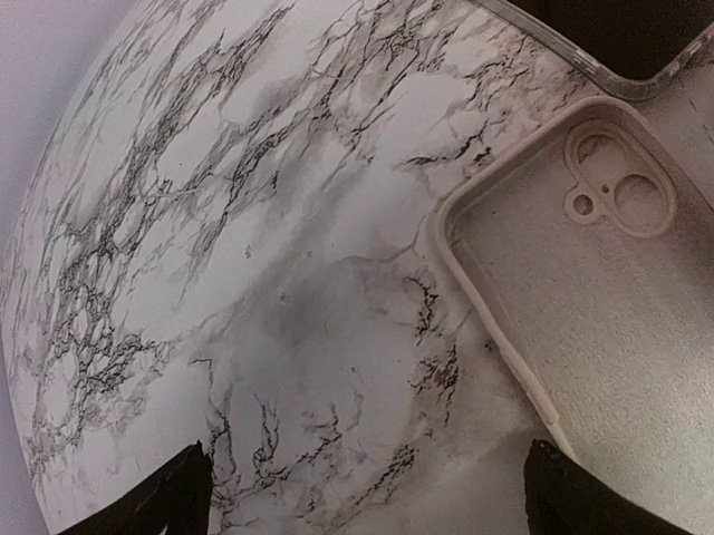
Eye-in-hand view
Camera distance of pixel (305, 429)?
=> 5.1 inches
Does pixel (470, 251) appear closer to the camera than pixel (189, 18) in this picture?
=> yes
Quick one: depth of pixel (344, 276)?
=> 5.2 inches
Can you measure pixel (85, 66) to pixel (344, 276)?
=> 20.0 inches
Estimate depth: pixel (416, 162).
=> 4.9 inches
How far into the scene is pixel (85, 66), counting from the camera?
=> 13.8 inches
